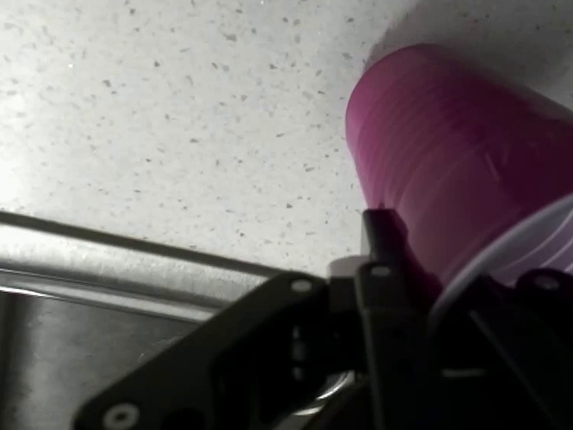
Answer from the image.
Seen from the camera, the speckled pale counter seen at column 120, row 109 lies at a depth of 0.223 metres.
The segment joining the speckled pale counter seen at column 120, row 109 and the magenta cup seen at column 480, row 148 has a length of 0.148 metres.
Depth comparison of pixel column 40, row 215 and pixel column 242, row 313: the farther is pixel column 40, row 215.
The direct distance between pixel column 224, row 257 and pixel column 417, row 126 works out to 0.144 metres.
